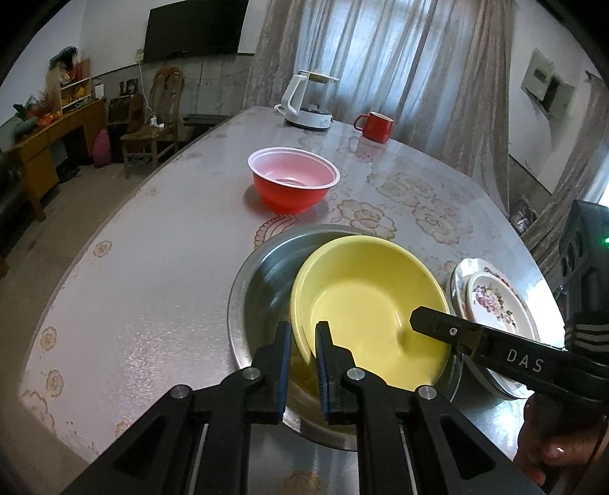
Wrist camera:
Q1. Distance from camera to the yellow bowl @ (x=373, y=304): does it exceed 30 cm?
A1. no

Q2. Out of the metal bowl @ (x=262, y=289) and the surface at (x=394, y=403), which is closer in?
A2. the surface at (x=394, y=403)

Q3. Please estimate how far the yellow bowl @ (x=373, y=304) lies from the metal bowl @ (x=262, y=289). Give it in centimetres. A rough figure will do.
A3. 8 cm

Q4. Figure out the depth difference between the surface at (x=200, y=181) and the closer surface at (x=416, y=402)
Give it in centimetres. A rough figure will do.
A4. 24 cm

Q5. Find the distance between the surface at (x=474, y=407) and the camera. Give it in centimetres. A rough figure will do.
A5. 16 cm

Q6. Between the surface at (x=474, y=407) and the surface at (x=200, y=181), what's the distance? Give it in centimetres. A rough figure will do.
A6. 45 cm

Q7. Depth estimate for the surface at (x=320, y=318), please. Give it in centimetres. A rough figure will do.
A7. 16 cm

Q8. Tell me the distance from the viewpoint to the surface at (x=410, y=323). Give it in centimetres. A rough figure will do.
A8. 16 cm

